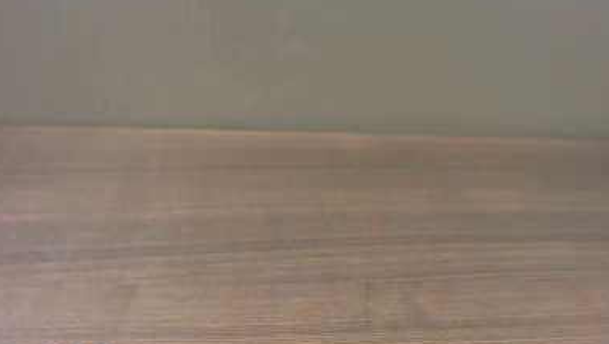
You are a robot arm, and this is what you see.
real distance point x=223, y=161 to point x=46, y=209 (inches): 7
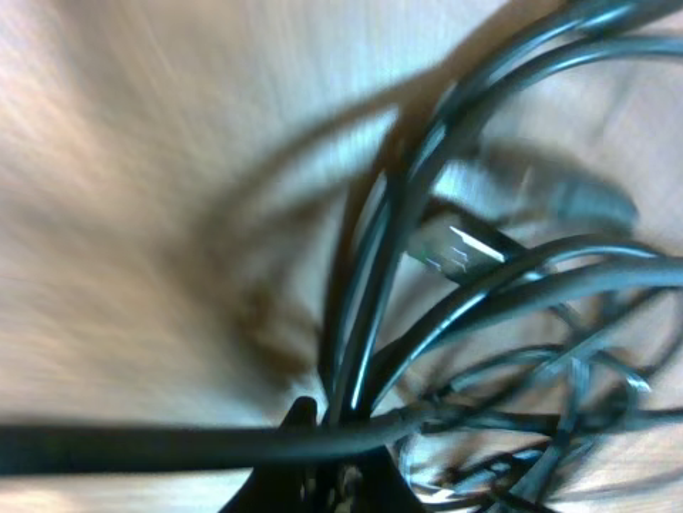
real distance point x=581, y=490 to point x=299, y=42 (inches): 10
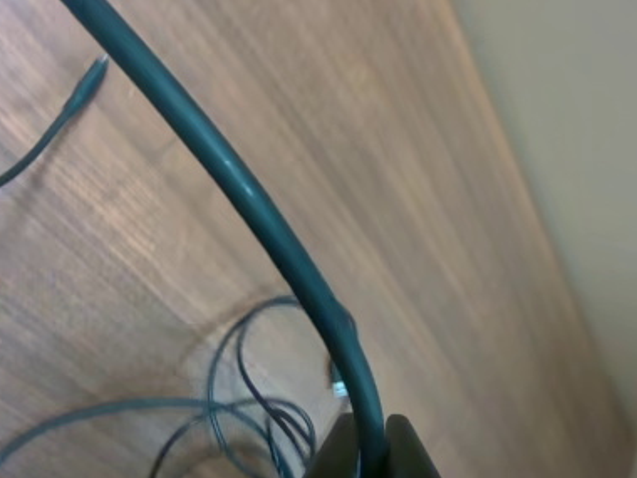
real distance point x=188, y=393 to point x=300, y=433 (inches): 4
